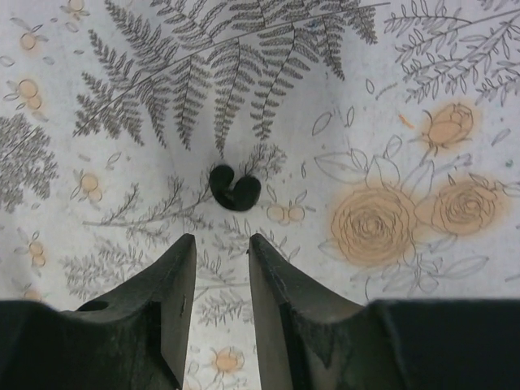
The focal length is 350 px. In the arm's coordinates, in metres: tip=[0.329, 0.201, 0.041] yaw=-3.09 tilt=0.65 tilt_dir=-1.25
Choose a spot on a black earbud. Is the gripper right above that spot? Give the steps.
Black earbud: at (238, 199)
Going straight down, the gripper lands at: (237, 215)
Offset right in the picture ≈ 0.000 m
Offset up in the picture ≈ 0.009 m
Picture right, in the arm's axes = (cos(yaw), sin(yaw)) = (cos(-3.09), sin(-3.09)) = (-0.999, -0.052)
Picture up, in the arm's axes = (-sin(yaw), cos(yaw)) = (0.052, -0.999)
Move = offset right × picture right + offset up × picture up = 0.000 × (-0.999, -0.052) + 0.009 × (0.052, -0.999) = (0.000, -0.009) m
New position = tip + move = (0.329, 0.201) + (0.000, -0.009) = (0.329, 0.192) m
Distance to move = √(0.000² + (-0.009)²) = 0.009 m
Lined up (within 0.02 m)? 0.009 < 0.02, so yes
